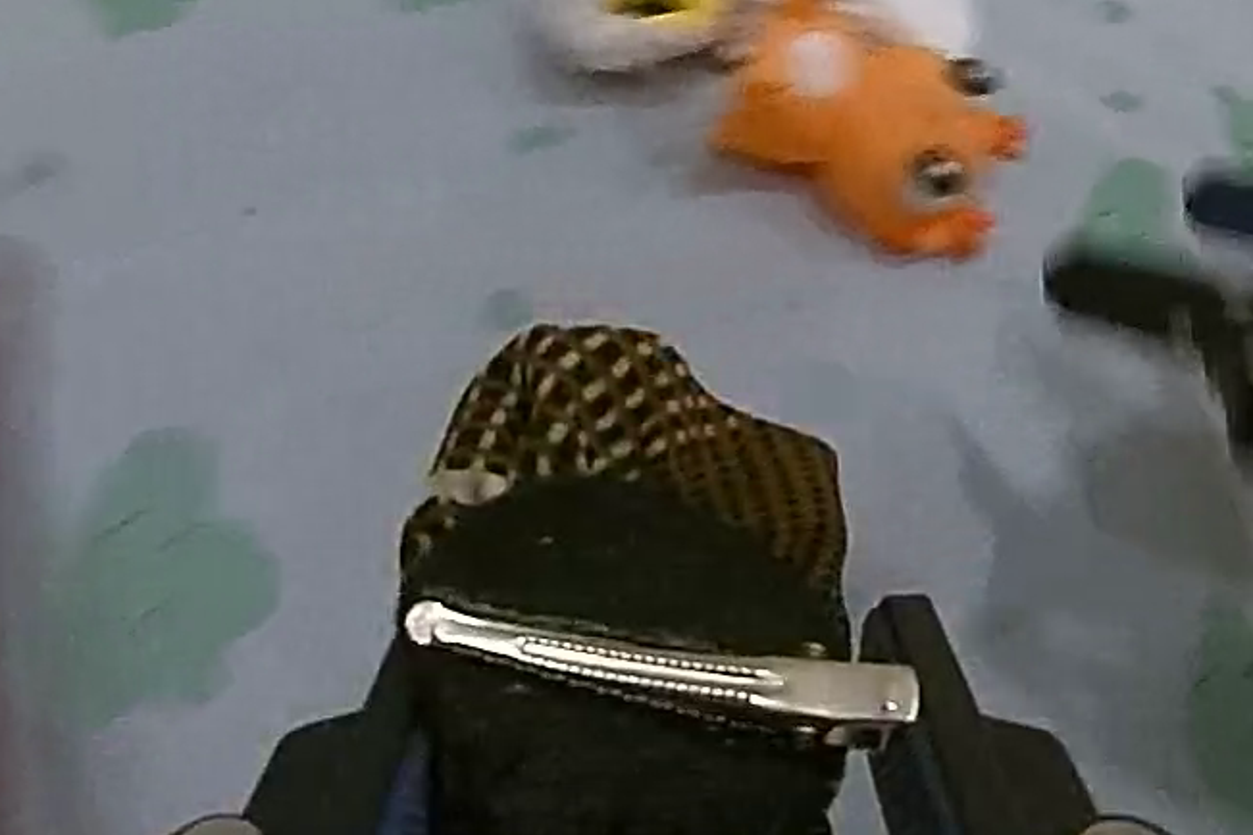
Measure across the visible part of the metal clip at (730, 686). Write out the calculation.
True span ≈ 4.6 cm
Edges: (410, 642), (919, 713)
Span in the image = √((919 - 410)² + (713 - 642)²) = 514 px
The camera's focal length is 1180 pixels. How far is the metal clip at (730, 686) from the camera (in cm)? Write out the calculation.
Depth = focal length × true span / span in the image = 1180 × 4.6 / 514 = 10.6 cm
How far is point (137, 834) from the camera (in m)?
0.189
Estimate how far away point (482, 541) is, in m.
0.117
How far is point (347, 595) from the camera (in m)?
0.230
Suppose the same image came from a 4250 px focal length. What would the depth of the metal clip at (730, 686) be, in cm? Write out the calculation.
Depth = focal length × true span / span in the image = 4250 × 4.6 / 514 = 38.0 cm
